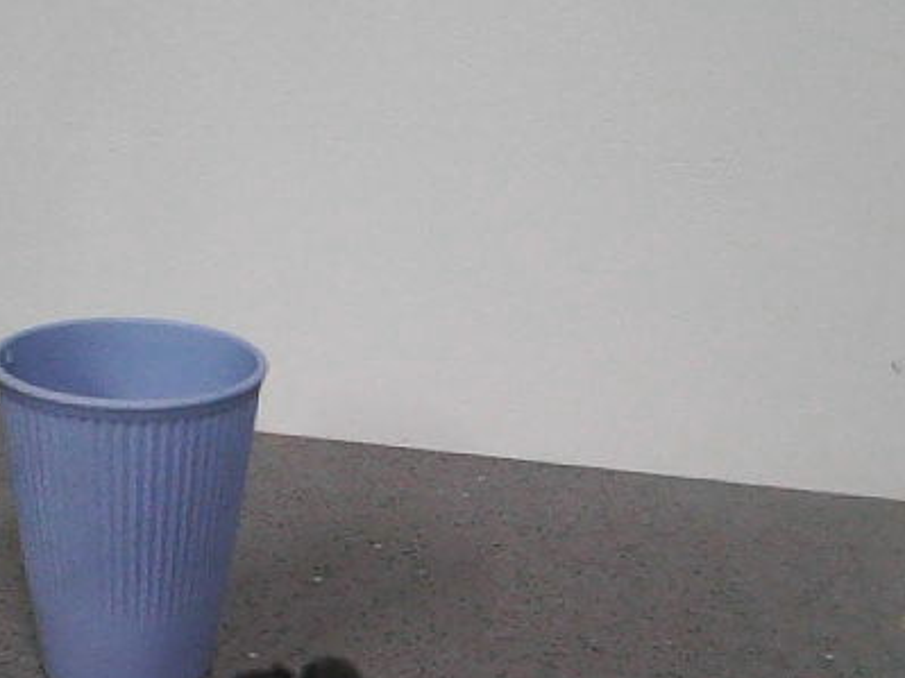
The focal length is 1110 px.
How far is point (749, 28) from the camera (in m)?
0.479
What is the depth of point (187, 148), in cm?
53.5
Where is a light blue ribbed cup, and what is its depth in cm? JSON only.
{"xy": [125, 411], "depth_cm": 29.5}
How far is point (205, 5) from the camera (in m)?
0.512
